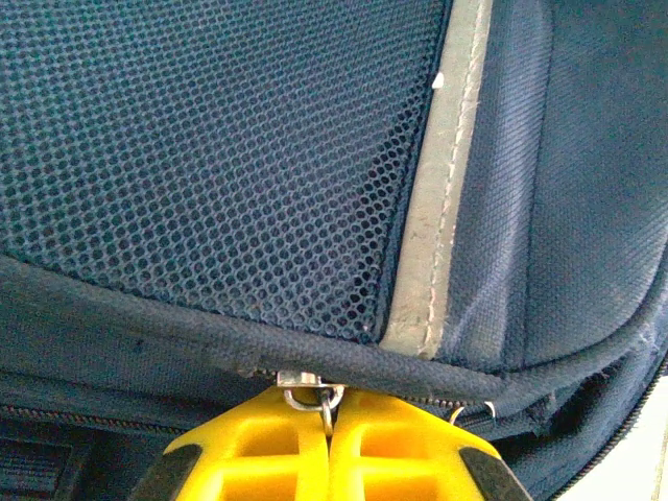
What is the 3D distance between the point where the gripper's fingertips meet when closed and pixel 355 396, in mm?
14

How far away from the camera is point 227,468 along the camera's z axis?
0.193 feet

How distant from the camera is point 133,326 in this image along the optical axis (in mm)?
68

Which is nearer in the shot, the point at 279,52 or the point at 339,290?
the point at 339,290

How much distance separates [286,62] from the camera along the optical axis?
9.6 cm

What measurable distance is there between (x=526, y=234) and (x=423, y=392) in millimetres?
44

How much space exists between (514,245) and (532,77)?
49 mm

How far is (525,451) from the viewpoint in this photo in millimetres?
112

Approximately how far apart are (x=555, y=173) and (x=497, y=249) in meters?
0.03

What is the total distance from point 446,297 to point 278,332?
0.105ft

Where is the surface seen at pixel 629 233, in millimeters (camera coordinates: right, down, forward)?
(66, -5, 89)

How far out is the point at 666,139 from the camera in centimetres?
9.7

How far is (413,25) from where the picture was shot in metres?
0.10

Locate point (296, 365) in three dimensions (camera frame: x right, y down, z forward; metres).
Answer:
(-0.005, 0.019, 0.069)

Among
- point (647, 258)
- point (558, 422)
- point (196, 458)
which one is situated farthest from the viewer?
point (558, 422)

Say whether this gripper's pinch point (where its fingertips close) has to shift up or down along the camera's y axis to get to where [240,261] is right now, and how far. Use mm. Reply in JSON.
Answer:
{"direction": "up", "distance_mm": 33}

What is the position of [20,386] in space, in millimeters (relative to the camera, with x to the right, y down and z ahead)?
(-69, 30, 91)

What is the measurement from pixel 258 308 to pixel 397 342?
2.5 cm

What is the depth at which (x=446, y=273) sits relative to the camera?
7.9 cm

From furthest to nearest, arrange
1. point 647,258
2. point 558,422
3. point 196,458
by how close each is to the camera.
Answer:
point 558,422 → point 647,258 → point 196,458

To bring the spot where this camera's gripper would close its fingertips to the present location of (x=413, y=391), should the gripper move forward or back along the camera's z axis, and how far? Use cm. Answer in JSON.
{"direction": "back", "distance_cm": 2.3}

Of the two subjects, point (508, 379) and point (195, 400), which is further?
point (195, 400)

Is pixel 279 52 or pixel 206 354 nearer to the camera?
pixel 206 354

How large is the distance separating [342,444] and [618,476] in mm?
182

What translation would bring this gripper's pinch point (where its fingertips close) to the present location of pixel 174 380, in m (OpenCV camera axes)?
(-0.036, -0.005, 0.002)

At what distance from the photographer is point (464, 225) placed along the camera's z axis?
0.08 m

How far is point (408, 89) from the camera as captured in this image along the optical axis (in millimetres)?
96
